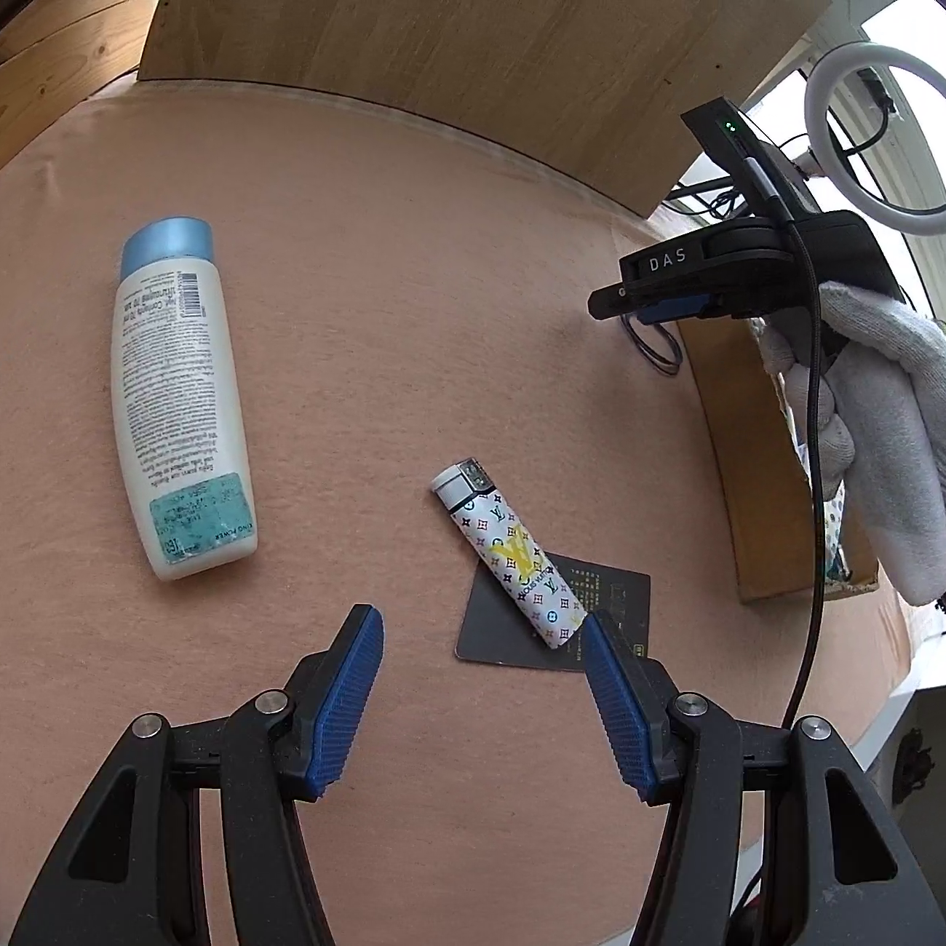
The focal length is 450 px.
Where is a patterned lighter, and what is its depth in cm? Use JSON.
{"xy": [481, 514], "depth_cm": 16.8}
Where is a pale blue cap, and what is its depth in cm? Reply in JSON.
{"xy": [170, 238], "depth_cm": 12.2}
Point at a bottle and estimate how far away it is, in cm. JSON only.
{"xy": [174, 379], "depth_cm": 11.4}
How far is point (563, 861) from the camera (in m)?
0.142
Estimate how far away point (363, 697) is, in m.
0.098
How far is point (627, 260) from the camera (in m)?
0.182
